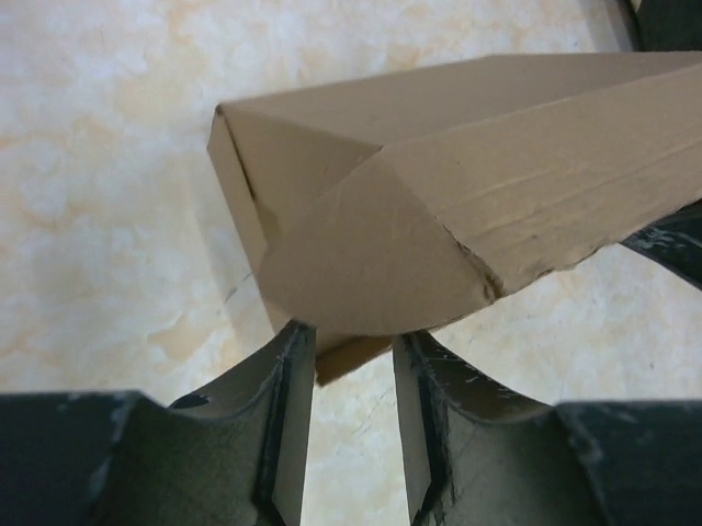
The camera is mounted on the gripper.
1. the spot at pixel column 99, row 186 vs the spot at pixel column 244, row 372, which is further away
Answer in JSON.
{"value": "spot at pixel column 99, row 186"}
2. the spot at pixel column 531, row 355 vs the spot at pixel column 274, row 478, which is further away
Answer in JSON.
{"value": "spot at pixel column 531, row 355"}
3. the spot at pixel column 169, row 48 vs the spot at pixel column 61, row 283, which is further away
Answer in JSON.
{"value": "spot at pixel column 169, row 48"}
